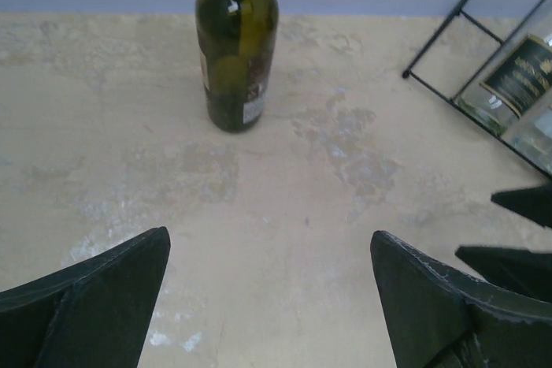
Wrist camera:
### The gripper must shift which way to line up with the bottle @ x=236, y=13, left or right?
left

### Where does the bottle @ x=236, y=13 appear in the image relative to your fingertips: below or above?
above

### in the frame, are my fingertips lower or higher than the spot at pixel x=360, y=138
lower

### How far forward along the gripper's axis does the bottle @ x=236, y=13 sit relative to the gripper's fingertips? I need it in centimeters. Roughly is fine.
21

